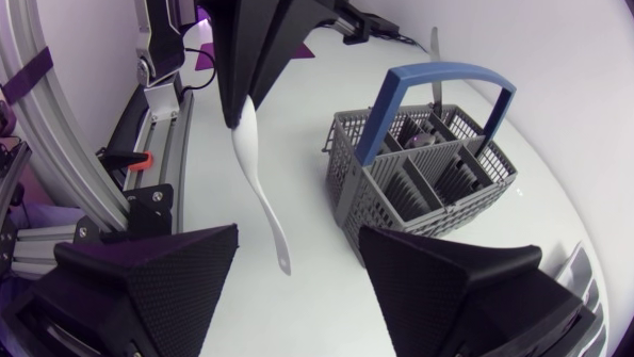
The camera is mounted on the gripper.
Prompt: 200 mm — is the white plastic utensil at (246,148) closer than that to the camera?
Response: Yes.

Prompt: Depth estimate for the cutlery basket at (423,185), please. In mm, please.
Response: 225

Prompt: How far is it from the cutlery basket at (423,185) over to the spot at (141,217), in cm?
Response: 28.2

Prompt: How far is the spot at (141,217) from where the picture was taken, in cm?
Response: 19.1

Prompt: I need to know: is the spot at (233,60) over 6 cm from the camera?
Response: Yes.

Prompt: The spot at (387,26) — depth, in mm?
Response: 913

